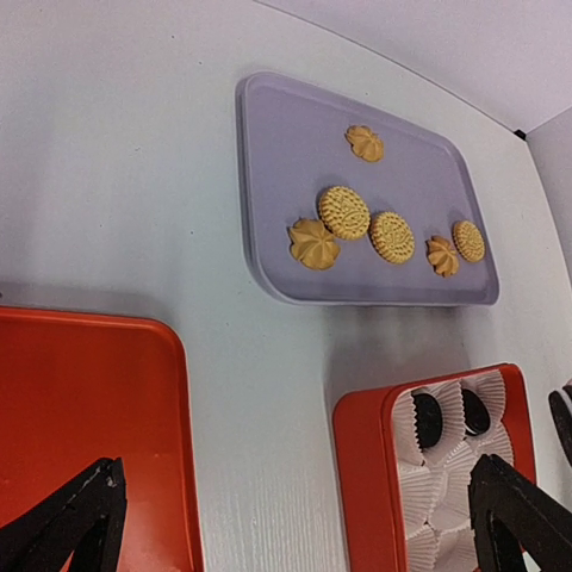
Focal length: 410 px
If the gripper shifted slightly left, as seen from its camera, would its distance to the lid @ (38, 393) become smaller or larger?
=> smaller
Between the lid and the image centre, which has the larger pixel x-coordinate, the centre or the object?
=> the centre
